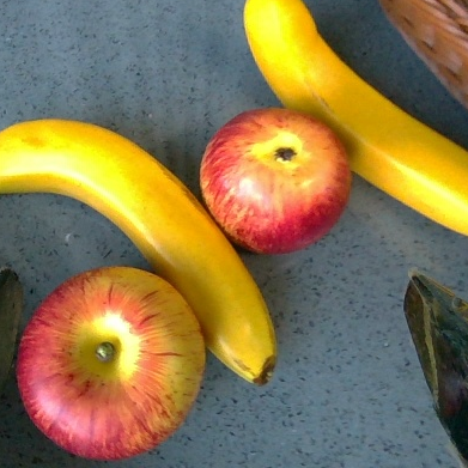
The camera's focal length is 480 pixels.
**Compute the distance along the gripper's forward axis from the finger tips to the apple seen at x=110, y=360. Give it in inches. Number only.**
1.7

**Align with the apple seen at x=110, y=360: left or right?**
left

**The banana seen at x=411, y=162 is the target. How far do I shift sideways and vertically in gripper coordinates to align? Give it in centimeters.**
right: 11.3, then down: 3.8

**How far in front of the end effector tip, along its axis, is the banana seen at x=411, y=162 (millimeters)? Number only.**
134

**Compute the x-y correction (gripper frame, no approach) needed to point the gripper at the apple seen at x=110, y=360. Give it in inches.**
left: 1.1, then down: 2.8

